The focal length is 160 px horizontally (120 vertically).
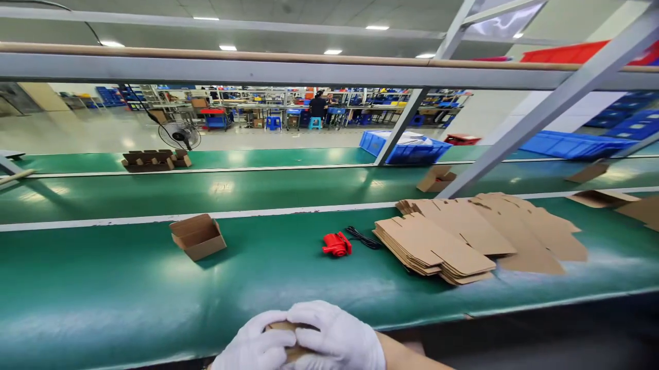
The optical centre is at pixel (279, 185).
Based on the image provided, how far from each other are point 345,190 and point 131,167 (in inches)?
47.80

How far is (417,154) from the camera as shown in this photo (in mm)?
1064

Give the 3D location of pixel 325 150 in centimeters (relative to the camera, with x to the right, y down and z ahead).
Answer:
(177.6, -176.9, 623.9)

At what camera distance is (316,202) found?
954 millimetres

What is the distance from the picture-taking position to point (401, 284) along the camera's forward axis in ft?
1.343

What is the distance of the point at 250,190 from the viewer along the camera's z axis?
1.026 m

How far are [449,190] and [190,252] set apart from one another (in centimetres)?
97.7

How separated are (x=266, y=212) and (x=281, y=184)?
396 mm

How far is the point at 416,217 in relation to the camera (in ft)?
1.659

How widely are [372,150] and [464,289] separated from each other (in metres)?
1.107

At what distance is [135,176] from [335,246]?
43.30 inches

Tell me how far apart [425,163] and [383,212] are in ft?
2.902

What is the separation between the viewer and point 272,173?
98.8 centimetres

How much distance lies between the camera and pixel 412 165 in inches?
45.09

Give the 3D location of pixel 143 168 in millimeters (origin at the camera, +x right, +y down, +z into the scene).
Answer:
(-761, -127, 915)

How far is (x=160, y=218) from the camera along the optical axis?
23.00 inches

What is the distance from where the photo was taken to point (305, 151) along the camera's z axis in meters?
5.089

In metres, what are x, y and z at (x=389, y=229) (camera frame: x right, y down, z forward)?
(0.323, 0.169, 0.475)
